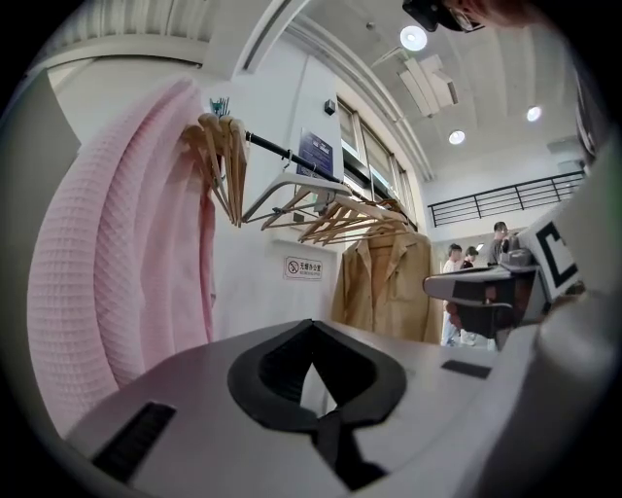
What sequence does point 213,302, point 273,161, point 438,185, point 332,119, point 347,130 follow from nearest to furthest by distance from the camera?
1. point 213,302
2. point 273,161
3. point 332,119
4. point 347,130
5. point 438,185

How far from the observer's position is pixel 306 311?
771mm

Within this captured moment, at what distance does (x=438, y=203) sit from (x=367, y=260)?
5220mm

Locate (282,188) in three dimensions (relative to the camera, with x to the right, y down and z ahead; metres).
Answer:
(-0.154, -0.317, 0.727)

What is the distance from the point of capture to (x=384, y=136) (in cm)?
299.4

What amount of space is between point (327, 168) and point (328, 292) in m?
0.850

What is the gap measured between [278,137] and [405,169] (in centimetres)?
472.7

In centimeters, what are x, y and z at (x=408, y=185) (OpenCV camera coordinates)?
(293.1, -192.2, 377.0)

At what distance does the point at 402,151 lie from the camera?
127.20 inches

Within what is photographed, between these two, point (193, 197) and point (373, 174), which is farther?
point (373, 174)

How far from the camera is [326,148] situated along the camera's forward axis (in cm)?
101.1

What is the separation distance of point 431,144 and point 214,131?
5.957 meters

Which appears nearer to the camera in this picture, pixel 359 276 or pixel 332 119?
pixel 359 276

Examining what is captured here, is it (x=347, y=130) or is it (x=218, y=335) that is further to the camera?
(x=347, y=130)

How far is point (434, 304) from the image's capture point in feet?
1.527

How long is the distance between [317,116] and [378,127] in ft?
9.703

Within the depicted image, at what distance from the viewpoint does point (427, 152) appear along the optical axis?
3591 mm

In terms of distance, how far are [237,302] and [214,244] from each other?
263 mm

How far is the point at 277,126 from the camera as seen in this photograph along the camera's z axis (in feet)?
2.544

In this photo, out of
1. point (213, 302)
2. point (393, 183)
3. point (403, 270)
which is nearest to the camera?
point (213, 302)

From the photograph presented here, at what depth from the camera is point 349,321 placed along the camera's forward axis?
739 millimetres

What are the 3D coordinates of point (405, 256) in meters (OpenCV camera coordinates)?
(0.425, 0.035, 0.598)

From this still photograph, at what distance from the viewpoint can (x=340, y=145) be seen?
1.168 m
